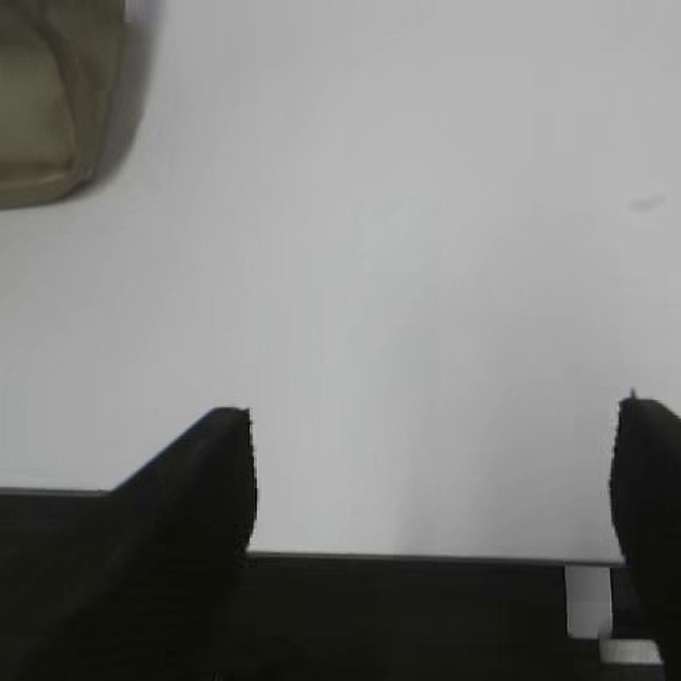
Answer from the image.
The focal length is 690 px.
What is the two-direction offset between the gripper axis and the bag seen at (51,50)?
Move 18.1 cm left and 4.9 cm up.
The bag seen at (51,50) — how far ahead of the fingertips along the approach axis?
About 26.9 cm.
